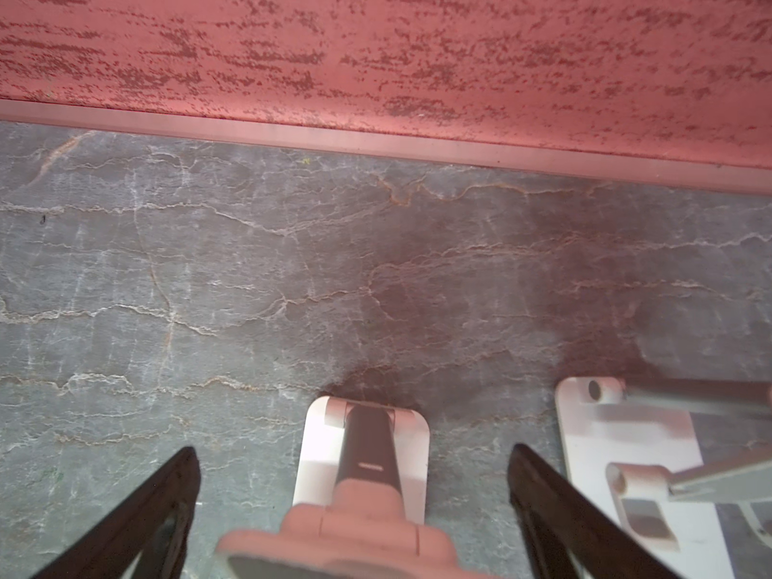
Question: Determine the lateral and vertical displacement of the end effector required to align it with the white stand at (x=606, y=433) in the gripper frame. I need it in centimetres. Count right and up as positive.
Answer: 13.3, -5.2

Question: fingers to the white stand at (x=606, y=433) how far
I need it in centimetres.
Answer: 15.4

